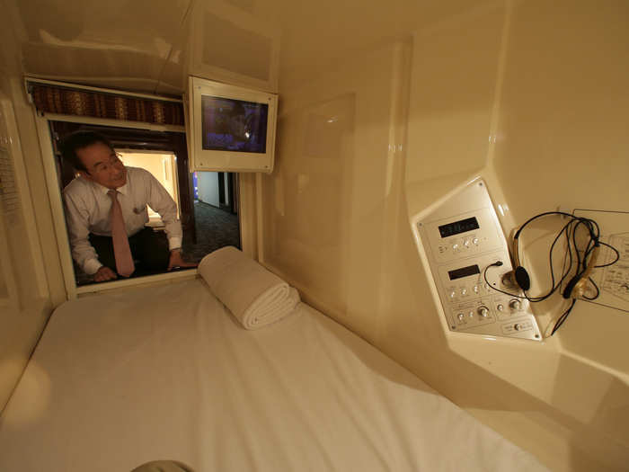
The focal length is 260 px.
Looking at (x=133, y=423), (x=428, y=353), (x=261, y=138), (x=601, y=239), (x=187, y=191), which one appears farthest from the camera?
(x=187, y=191)

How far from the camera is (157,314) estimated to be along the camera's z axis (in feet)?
4.16

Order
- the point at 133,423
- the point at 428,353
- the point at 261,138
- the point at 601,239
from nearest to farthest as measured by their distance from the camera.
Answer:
1. the point at 601,239
2. the point at 133,423
3. the point at 428,353
4. the point at 261,138

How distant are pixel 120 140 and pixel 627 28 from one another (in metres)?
2.02

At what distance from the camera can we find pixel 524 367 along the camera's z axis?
653 millimetres

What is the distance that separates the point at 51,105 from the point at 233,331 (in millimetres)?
1435

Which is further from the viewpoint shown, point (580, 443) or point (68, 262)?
point (68, 262)

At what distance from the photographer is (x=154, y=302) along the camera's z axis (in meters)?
1.39

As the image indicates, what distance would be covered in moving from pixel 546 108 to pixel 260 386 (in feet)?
3.53

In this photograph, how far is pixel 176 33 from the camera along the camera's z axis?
0.99 meters

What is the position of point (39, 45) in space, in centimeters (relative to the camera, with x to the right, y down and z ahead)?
(-109, -75, 104)

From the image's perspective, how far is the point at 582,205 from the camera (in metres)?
0.57

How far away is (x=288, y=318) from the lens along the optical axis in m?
1.25

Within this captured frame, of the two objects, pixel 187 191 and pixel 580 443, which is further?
pixel 187 191

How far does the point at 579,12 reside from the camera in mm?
539

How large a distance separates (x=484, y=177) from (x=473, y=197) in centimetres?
6

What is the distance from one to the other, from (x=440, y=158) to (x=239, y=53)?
3.16ft

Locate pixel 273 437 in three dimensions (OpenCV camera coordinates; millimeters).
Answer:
(-106, 521, 677)

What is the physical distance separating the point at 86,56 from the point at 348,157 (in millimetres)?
1223

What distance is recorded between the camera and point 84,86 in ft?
4.51

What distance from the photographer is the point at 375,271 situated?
1011 mm

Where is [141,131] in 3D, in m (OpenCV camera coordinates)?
(-1.05, -0.64, 1.59)

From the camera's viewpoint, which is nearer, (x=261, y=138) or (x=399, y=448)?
(x=399, y=448)
